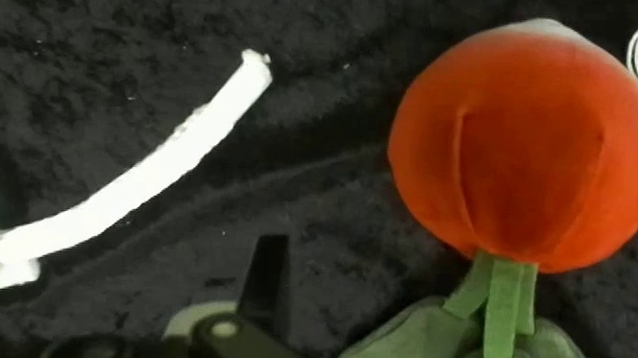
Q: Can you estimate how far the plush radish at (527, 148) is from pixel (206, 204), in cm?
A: 13.3 cm
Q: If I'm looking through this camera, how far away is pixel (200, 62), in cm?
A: 25.8 cm
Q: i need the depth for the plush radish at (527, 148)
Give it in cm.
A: 18.8 cm
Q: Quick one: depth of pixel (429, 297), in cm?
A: 27.7 cm
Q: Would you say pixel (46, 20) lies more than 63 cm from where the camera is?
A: no
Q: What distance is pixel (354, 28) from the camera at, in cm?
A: 24.7 cm
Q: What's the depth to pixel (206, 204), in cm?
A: 27.4 cm
